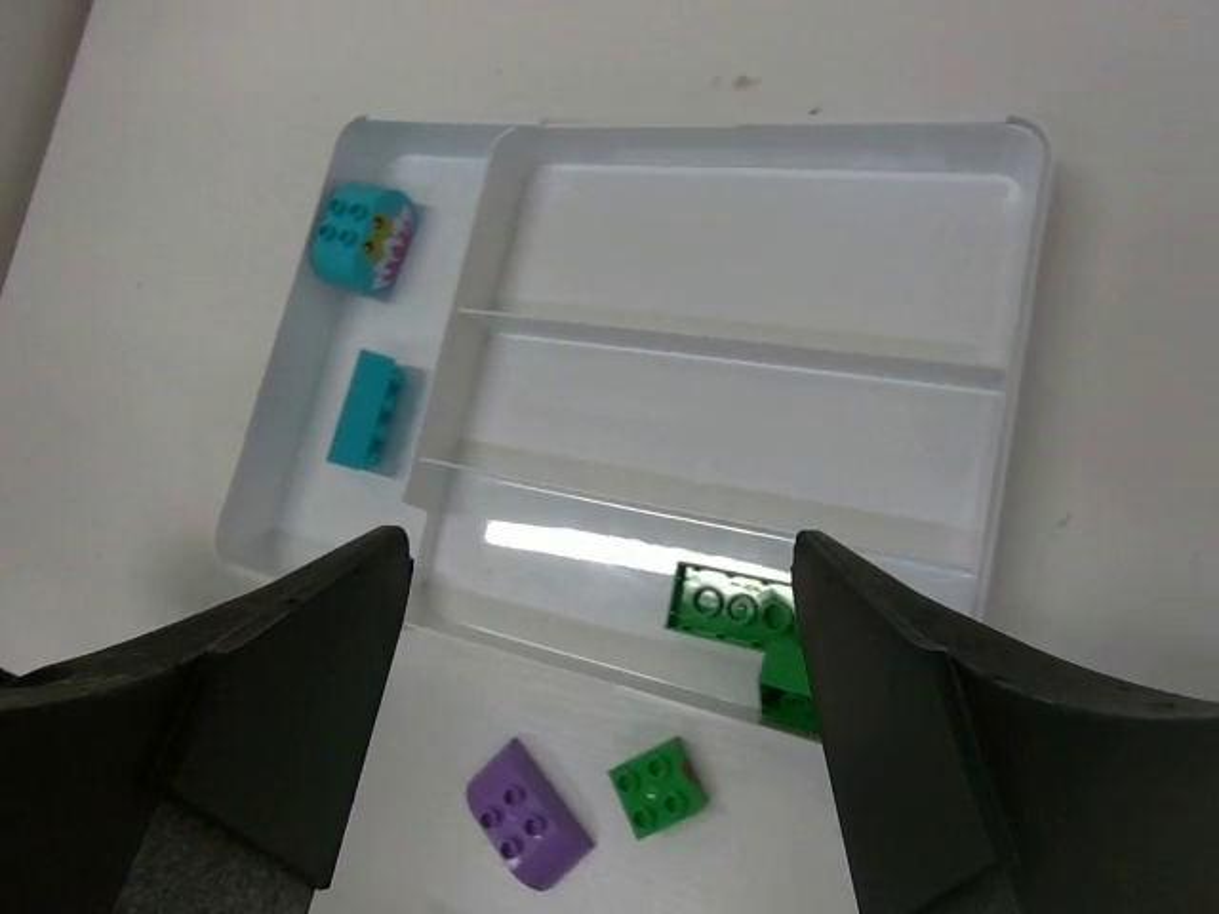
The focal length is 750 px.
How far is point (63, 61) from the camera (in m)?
0.618
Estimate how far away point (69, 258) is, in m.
0.563
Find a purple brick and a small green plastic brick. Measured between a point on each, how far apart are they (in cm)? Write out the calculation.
Purple brick: pixel (526, 819), depth ≈ 33.4 cm
Small green plastic brick: pixel (658, 789), depth ≈ 32.1 cm
Gap across the image ≈ 6.2 cm
Depth gap = 33.4 − 32.1 = 1.3 cm
Total distance = √(gap across the image² + depth gap²) = √(6.2² + 1.3²) = 6.3 cm
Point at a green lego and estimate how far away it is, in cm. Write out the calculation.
Position in the image: (789, 709)
Edge pixels: (771, 643), (793, 730)
Size in pixels = √((793 − 771)² + (730 − 643)²) = 90 px
True size ≈ 3.7 cm
Distance from the camera = focal length × true size / size in pixels = 750 × 3.7 / 90 = 30.8 cm
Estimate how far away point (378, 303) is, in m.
0.447
